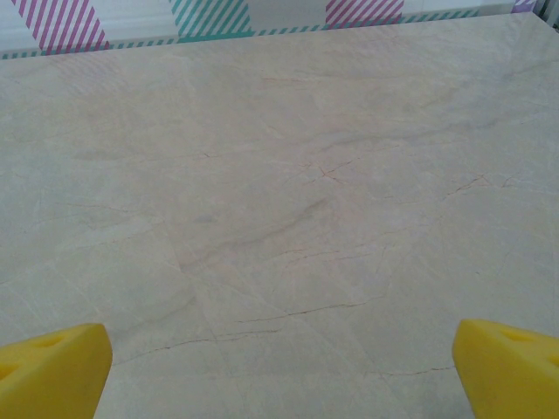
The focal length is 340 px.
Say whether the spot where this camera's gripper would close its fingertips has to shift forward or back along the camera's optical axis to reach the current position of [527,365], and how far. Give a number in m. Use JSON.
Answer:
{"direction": "back", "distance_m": 0.025}

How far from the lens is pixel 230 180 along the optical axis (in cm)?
23.1

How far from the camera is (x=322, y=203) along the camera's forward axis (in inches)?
8.32

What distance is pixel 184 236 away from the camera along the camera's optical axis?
0.671ft

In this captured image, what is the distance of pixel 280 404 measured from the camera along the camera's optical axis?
14.3 cm

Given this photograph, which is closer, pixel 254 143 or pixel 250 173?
pixel 250 173

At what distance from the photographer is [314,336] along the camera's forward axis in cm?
16.0

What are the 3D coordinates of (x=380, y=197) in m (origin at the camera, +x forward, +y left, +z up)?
(0.211, -0.064, 0.008)

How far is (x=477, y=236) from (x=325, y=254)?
8.4 centimetres

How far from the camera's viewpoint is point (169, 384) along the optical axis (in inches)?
5.96

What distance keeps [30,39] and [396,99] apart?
433 millimetres

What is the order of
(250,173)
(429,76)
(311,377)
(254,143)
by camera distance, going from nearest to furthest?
(311,377)
(250,173)
(254,143)
(429,76)

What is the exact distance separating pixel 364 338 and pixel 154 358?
0.098 meters

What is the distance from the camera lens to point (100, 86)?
0.331m

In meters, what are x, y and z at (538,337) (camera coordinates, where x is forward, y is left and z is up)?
(0.078, -0.060, -0.029)

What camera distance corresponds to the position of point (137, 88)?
0.322 m

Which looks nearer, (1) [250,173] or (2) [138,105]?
(1) [250,173]

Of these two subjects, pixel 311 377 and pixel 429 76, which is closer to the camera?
pixel 311 377

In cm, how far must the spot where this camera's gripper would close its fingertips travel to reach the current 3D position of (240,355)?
7.4

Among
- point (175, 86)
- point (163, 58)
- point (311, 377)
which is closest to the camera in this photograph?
point (311, 377)

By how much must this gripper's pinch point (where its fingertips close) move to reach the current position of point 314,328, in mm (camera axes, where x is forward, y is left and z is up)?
(70, -17, -21)

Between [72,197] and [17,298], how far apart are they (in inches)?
2.92

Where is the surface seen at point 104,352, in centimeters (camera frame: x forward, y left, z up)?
(9.3, 4.7, -3.9)

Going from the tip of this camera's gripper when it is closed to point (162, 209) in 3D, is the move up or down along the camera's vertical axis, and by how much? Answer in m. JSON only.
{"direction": "up", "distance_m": 0.036}

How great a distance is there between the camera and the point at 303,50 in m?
0.343

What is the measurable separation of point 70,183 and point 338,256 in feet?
0.638
